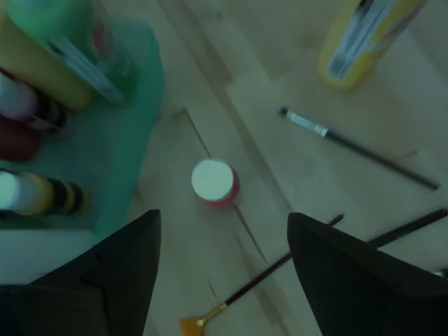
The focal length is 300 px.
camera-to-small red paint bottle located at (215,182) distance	19.3 centimetres
